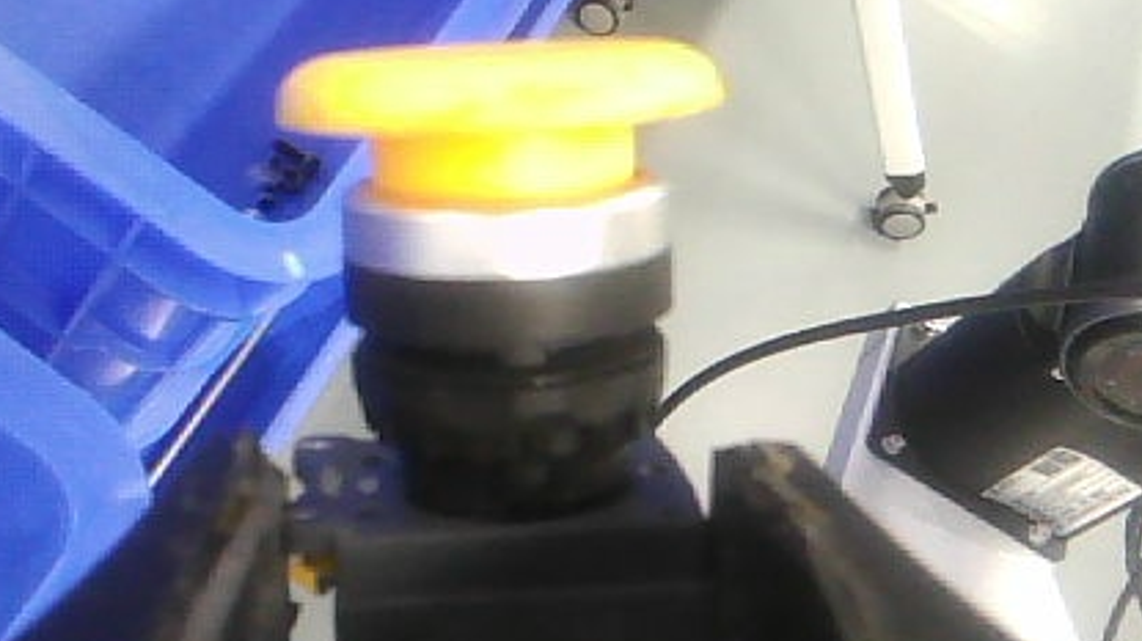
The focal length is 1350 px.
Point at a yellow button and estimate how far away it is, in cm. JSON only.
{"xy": [471, 122], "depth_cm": 9.8}
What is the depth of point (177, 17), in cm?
51.6
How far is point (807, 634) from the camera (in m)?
0.088
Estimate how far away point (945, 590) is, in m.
0.087
